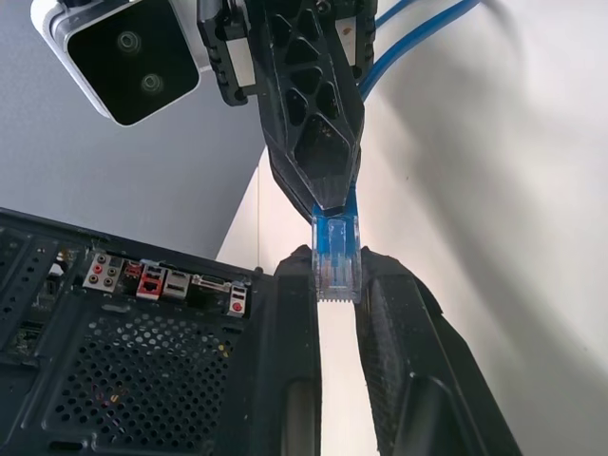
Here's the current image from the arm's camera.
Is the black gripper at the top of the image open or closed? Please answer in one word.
Closed
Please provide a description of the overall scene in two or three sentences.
A black robotic gripper at the top holds a blue cable ending in a clear plastic connector, while two dark gripper fingers extend from the bottom edge towards it. At the left is a black, perforated metal case with a row of ports. A white surface and a grey area form the background.
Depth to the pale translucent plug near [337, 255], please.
3.5 inches.
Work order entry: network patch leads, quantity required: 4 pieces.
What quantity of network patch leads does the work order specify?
4 pieces
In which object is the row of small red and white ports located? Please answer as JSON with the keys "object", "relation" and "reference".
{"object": "row of ports", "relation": "in", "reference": "black perforated case"}
